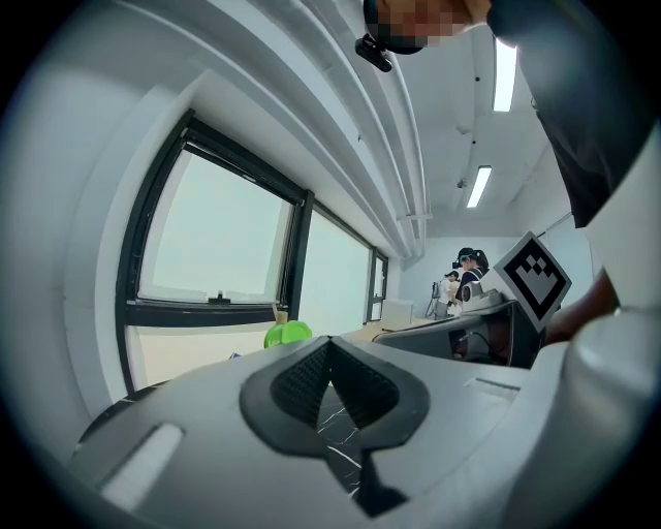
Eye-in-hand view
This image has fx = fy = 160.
which one is more distant point (x=443, y=196) or point (x=318, y=253)
point (x=443, y=196)
which one is more distant point (x=214, y=298) or point (x=306, y=236)
point (x=306, y=236)
which one is more distant point (x=351, y=237) or point (x=443, y=270)
point (x=443, y=270)
Need depth of point (x=258, y=198) from the camera. Answer in meters.
0.88 meters
Compute the norm of the vector from point (x=214, y=298) to point (x=351, y=237). Answer in meters.
1.63 meters
